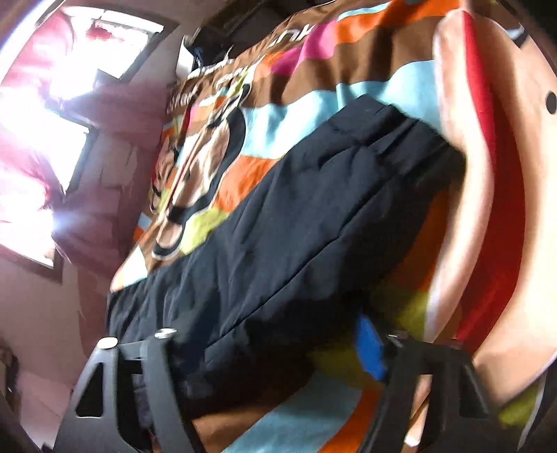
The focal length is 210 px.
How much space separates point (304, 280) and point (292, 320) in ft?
0.065

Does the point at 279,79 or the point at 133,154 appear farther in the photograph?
the point at 133,154

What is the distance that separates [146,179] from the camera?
3.026ft

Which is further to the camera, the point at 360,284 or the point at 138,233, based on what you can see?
the point at 138,233

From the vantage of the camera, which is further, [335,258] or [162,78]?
[162,78]

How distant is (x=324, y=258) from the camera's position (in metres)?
0.086

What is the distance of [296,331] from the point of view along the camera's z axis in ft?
0.302

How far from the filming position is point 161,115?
843 millimetres

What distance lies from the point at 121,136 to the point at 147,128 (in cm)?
16.3

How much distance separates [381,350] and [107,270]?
3.950ft

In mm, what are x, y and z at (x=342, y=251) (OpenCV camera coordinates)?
(25, 6, 84)

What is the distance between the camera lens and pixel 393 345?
6.0cm

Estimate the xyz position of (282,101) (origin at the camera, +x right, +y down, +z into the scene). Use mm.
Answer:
(2, -152, 209)

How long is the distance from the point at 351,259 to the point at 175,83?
135.3 centimetres

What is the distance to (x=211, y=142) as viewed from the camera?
28.3 cm

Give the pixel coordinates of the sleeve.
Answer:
(295, 223)

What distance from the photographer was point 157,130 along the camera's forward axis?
85.8 cm

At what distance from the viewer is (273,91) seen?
22.3 centimetres
